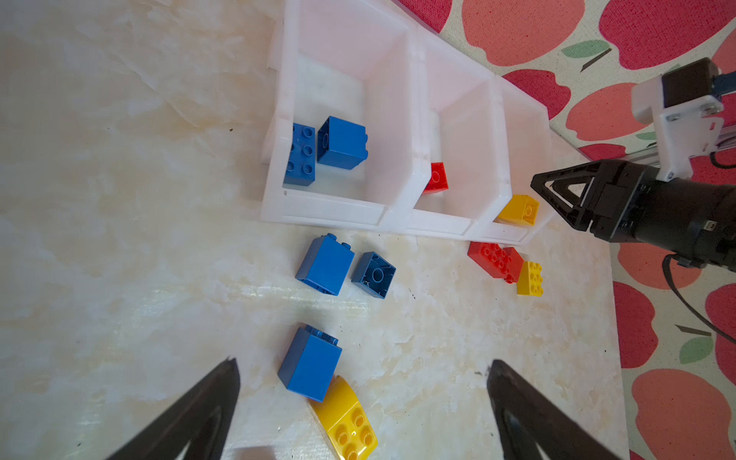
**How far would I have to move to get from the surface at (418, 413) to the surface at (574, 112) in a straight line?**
24.2 inches.

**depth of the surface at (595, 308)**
20.4 inches.

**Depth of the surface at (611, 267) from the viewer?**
25.0 inches.

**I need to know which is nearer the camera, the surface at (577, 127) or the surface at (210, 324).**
The surface at (210, 324).

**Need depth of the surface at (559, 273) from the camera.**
18.3 inches.

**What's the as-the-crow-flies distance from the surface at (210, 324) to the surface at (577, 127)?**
29.6 inches.

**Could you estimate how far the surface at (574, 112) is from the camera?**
21.0 inches.

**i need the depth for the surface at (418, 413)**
10.8 inches.

